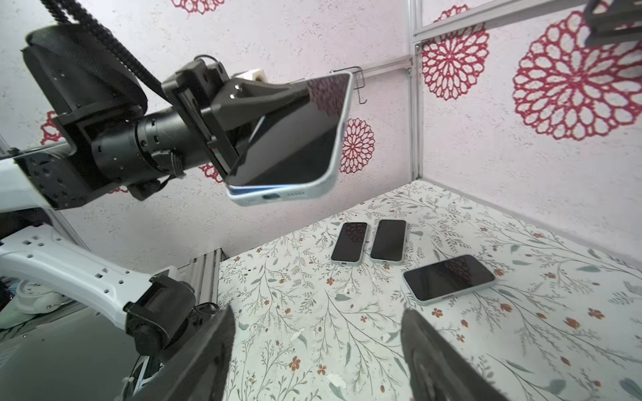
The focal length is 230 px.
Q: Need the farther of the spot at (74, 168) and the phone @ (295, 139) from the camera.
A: It would be the spot at (74, 168).
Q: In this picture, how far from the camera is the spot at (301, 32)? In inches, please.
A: It's about 23.1 inches away.
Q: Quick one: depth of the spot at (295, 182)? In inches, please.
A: Around 4.9 inches.
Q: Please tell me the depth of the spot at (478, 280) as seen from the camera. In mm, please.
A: That's 404 millimeters.
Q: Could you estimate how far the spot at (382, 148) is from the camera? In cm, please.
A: It's 79.0 centimeters away.
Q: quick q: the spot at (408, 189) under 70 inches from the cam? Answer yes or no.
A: yes
